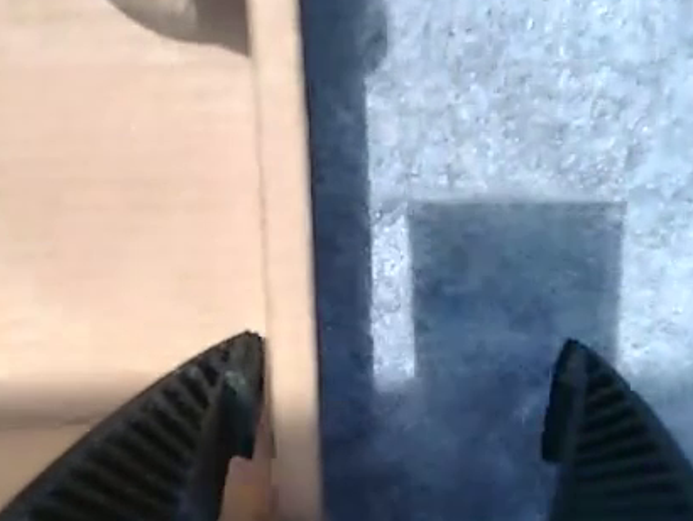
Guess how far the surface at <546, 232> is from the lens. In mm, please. About 136 millimeters from the camera.
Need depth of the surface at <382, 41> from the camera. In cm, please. 12.5 centimeters.
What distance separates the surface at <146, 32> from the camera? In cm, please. Its depth is about 12.4 centimeters.
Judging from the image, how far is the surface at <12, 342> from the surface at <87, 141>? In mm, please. 41 millimeters
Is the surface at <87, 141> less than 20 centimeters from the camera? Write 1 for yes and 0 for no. 1
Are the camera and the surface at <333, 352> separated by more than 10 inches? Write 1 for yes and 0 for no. 0
